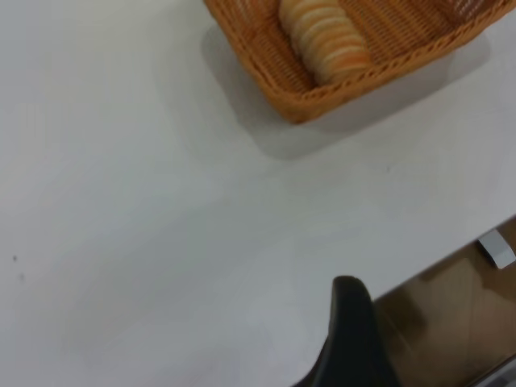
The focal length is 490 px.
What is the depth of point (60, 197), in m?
0.484
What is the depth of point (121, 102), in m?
0.532
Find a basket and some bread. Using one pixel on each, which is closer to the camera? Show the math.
Basket: at (298, 101), depth ≈ 42.2 cm
Bread: at (323, 36), depth ≈ 50.2 cm
Compare the depths: 42.2 < 50.2
Answer: basket
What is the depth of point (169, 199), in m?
0.483
